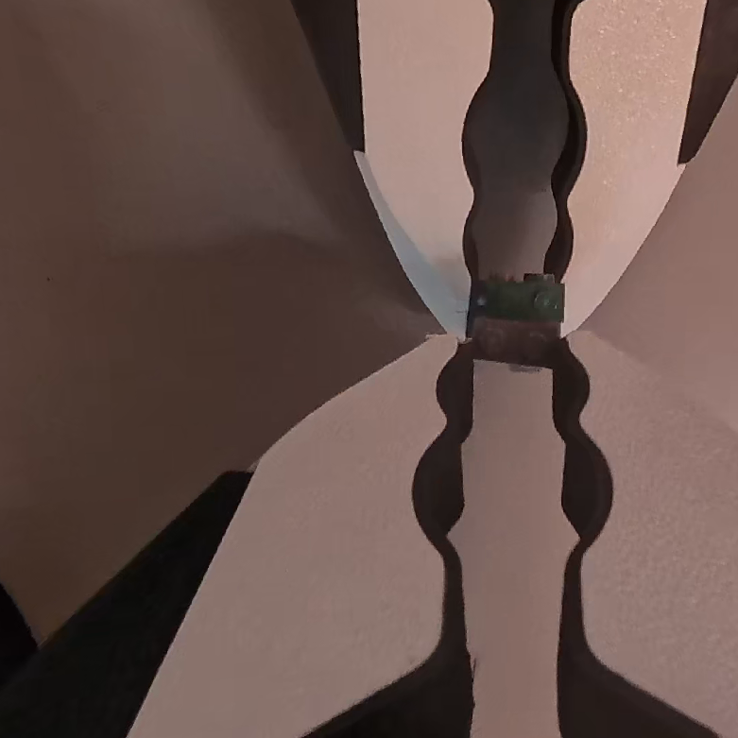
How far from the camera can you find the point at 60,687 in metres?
0.075

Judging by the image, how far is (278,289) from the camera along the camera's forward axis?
0.795ft

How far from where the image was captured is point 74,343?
0.253 metres

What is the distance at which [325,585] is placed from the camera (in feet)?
0.266

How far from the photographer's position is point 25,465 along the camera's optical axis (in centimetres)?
25.6

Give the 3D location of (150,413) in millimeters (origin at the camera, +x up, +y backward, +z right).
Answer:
(-14, -250, -64)

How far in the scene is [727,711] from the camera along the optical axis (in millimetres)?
61

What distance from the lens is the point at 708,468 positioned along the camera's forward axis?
89 mm

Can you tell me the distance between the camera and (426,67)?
0.505ft

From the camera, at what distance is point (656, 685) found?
6.4 cm
